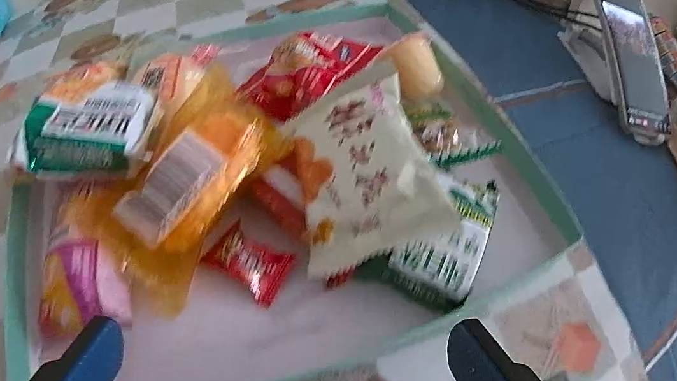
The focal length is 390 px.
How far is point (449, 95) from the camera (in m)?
0.248
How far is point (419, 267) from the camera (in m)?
0.165
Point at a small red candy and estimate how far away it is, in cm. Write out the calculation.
Position in the image: (262, 268)
Edges: (217, 242), (283, 283)
Apparent size = √((283 - 217)² + (283 - 242)²) = 78 px
Actual size ≈ 3.8 cm
Depth = focal length · actual size / apparent size = 390 · 3.8 / 78 = 19.0 cm
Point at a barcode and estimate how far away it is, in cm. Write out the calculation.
Position in the image: (192, 162)
Edges: (132, 230), (208, 144)
Apparent size = √((208 - 132)² + (230 - 144)²) = 115 px
Actual size ≈ 5.0 cm
Depth = focal length · actual size / apparent size = 390 · 5.0 / 115 = 17.0 cm
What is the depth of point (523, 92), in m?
0.263
